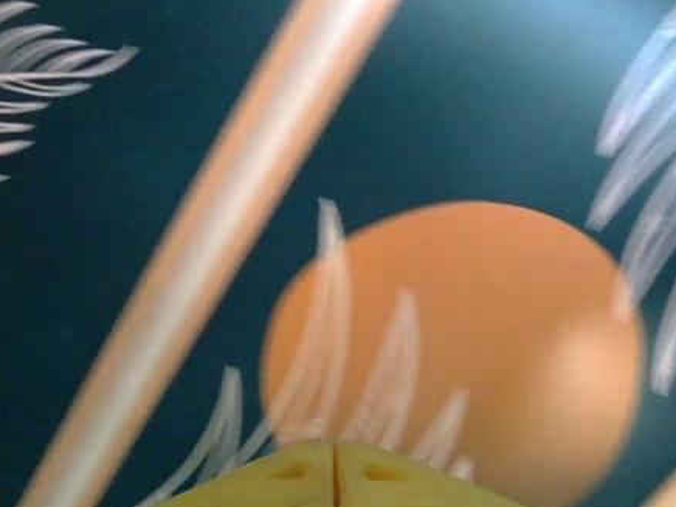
How far does the point at [456, 324] lie from the point of view of this shot?
Answer: Approximately 36.2 centimetres
Depth to the point at [72, 273], please.
Answer: Approximately 35.3 centimetres
Tell me how far into the scene the point at [510, 439] sits, measured from the camera.
Answer: Approximately 38.6 centimetres
Is the point at [648, 8] in excess of 16 centimetres from the lens?
Answer: Yes
